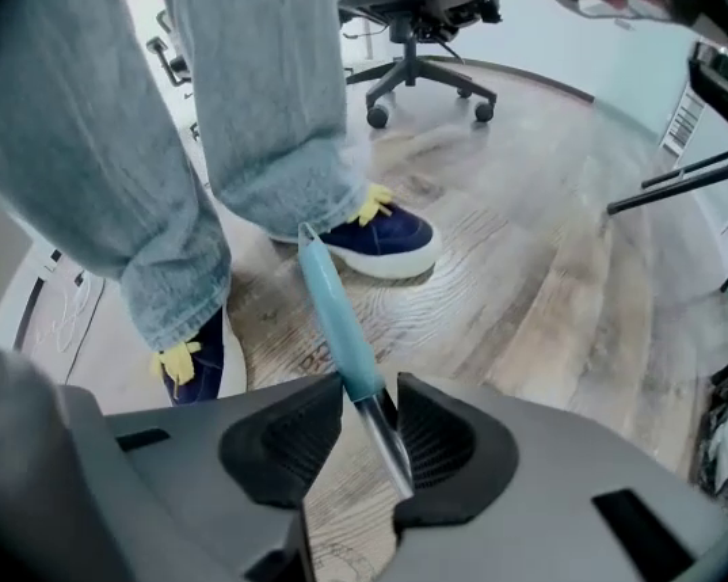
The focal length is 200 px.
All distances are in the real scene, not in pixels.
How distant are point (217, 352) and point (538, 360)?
33.5 cm

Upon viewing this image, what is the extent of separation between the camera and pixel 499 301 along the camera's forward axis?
212 millimetres

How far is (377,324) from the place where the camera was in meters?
0.221

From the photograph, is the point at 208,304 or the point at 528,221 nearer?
the point at 208,304

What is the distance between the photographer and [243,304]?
0.255 m

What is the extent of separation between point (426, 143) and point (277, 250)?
42.1 centimetres

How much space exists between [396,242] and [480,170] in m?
0.298

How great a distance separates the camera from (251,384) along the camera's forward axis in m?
0.205

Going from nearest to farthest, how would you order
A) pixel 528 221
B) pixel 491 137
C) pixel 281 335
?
pixel 281 335 → pixel 528 221 → pixel 491 137

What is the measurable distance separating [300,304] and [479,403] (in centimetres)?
21.6

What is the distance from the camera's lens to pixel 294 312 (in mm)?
240

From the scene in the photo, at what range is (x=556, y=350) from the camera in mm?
175

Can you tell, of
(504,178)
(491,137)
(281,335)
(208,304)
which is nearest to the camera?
(208,304)

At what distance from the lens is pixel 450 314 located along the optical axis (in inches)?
8.49

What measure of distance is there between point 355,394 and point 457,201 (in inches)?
12.56

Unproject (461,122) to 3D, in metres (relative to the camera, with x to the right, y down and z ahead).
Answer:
(0.295, -0.505, 0.467)

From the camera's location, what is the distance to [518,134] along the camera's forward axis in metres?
0.419

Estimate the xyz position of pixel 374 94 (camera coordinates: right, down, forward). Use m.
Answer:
(0.025, -0.522, 0.409)

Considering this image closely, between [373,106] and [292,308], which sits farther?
[373,106]

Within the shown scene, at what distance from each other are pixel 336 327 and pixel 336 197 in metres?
0.142

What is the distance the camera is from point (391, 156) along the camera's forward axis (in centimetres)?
38.9

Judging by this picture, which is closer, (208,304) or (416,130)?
(208,304)

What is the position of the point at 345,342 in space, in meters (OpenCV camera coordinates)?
(-0.010, 0.028, 0.109)
